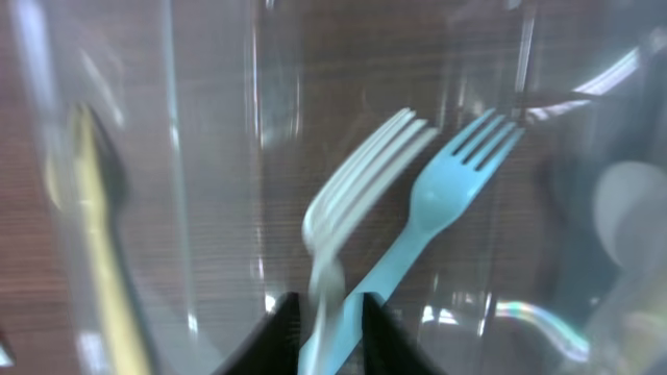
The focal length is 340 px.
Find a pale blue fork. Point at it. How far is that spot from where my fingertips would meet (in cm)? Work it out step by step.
Where the fingertips would meet: at (330, 308), depth ≈ 9.5 cm
Pale blue fork: at (452, 178), depth ≈ 15.5 cm
Ahead = object depth - fingertip depth = 15.5 - 9.5 = 6.0 cm
Right of the fingertips ≈ 5.5 cm
Down from the fingertips ≈ -3.8 cm
Total distance = √(ahead² + right² + down²) = √(6.0² + 5.5² + (-3.8)²) = 9.0 cm
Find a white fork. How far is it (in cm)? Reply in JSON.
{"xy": [373, 166], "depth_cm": 15.8}
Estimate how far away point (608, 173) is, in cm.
15.5
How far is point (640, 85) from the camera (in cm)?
14.4
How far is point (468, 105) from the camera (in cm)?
15.0
